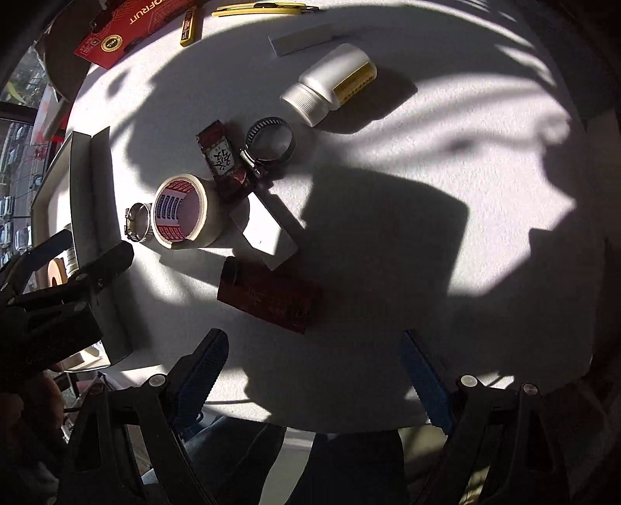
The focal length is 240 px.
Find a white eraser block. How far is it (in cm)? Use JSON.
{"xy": [255, 222], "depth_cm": 15.1}
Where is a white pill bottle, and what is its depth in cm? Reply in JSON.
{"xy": [346, 69], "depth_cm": 10.6}
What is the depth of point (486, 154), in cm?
13.1
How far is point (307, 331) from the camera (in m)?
0.165
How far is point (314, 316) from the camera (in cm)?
16.2
